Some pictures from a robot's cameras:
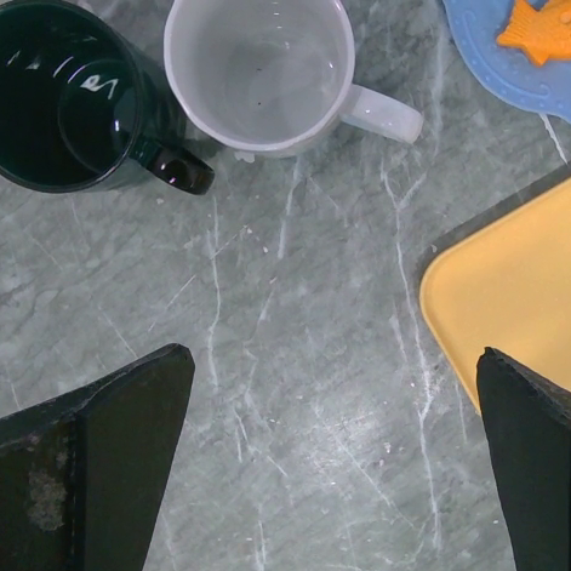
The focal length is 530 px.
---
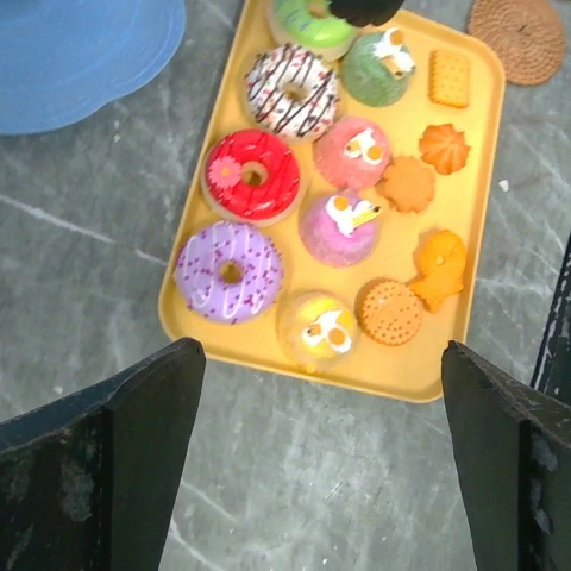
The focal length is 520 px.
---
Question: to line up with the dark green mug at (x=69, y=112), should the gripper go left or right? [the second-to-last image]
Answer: Left.

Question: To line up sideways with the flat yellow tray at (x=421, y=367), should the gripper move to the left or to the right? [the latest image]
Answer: Right.

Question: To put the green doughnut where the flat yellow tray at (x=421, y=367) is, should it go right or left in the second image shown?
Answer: Right.

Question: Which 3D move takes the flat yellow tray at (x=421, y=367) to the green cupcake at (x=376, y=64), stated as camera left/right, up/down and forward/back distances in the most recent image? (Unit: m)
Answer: Left by 0.034 m; up by 0.227 m; back by 0.005 m.

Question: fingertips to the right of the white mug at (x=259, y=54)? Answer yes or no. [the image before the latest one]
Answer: Yes.

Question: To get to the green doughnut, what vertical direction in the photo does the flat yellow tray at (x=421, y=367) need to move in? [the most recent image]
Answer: Up.

